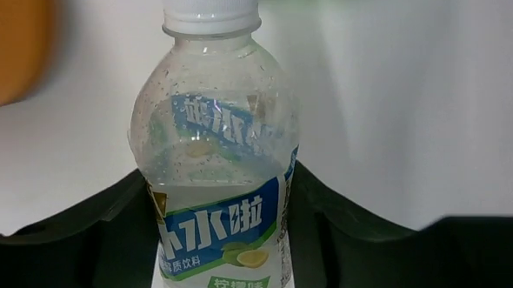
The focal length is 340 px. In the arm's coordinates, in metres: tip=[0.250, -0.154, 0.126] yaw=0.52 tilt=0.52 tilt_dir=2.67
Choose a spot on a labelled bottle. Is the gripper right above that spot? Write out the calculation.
Labelled bottle: at (214, 123)
Going straight down, the gripper lands at: (222, 167)
Error right in the image ≈ 0.010 m (measured in the arm's xy plane; from this camera angle, the point appears left of the landing spot)
Error up in the image ≈ 0.038 m
Image right, in the arm's axes = (cos(yaw), sin(yaw)) = (cos(0.52), sin(0.52)) = (0.868, 0.497)
Image up, in the arm's axes = (-sin(yaw), cos(yaw)) = (-0.497, 0.868)
Move = error right × image right + error up × image up = 0.010 × (0.868, 0.497) + 0.038 × (-0.497, 0.868) = (-0.010, 0.038) m
Goal = tip + move = (0.250, -0.154) + (-0.010, 0.038) = (0.240, -0.116) m
Length of the move = √((-0.010)² + 0.038²) = 0.039 m
Lined up (within 0.02 m)? 0.039 ≥ 0.02, so no
